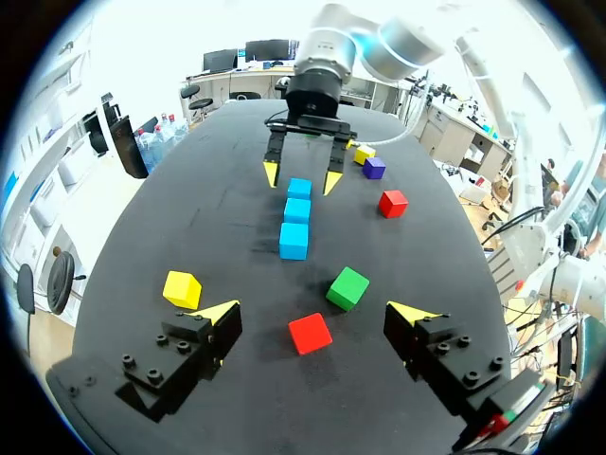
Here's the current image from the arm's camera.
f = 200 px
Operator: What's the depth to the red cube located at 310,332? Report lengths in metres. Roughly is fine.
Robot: About 0.15m
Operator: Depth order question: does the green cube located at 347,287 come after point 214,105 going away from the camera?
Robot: No
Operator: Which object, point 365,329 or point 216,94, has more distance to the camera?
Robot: Point 216,94
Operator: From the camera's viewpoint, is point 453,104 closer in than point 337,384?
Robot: No
